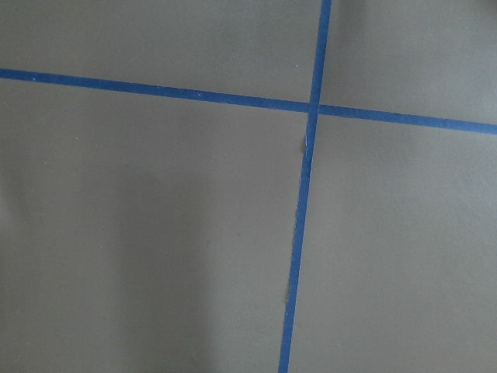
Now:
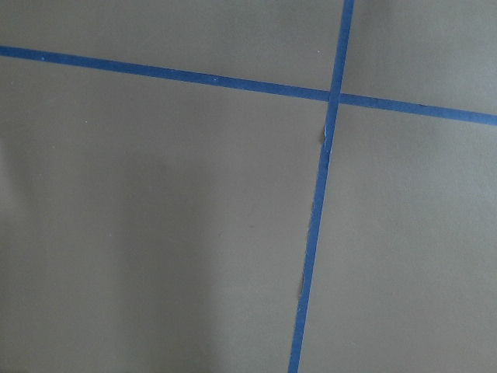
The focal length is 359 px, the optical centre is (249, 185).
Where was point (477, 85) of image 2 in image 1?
[449, 93]
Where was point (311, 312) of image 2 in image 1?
[299, 316]
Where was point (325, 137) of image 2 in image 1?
[306, 146]
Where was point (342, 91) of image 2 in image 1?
[320, 102]
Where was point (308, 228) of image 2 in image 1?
[293, 235]
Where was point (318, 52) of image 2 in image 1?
[296, 66]
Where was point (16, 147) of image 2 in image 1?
[10, 164]
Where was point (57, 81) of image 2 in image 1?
[48, 100]
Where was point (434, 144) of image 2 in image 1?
[411, 151]
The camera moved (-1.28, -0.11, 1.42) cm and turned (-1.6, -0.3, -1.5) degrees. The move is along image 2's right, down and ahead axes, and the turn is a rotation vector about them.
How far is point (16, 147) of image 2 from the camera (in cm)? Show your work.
Match in image 1: (10, 164)
Lens distortion: small
Without the rotation = (10, 164) rotated by (1.6, 0.3, 1.5) degrees = (13, 148)
Parallax in x = 13 - 16 = -3 px, too small to triangulate
Depth: about 35.3 cm
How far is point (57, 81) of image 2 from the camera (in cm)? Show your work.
Match in image 1: (48, 100)
Lens distortion: small
Without the rotation = (48, 100) rotated by (1.6, 0.3, 1.5) degrees = (51, 84)
Parallax in x = 51 - 57 = -6 px, too small to triangulate
Depth: about 35.0 cm
